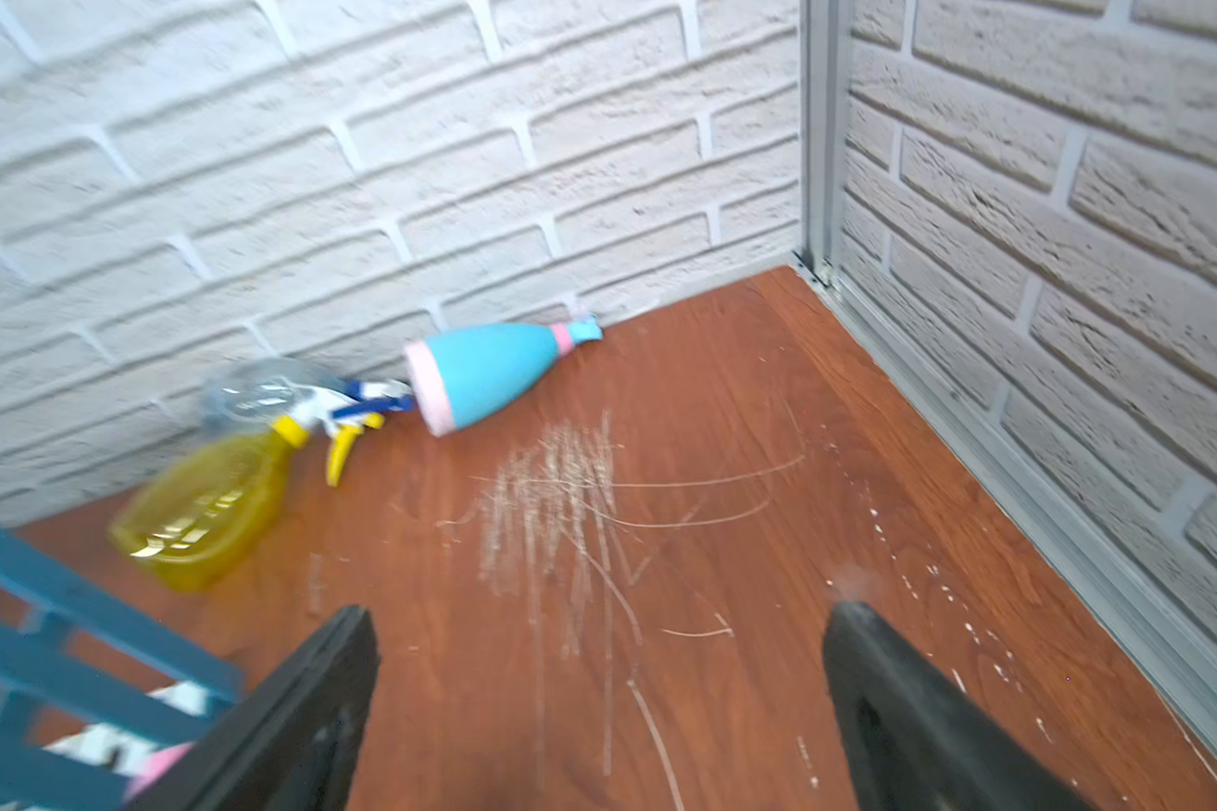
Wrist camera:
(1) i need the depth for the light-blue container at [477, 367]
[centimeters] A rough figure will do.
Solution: 47
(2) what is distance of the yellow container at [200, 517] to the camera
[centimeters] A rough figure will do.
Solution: 43
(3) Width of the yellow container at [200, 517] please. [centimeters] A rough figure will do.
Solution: 9
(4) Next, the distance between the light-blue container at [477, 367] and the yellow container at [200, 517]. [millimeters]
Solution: 248
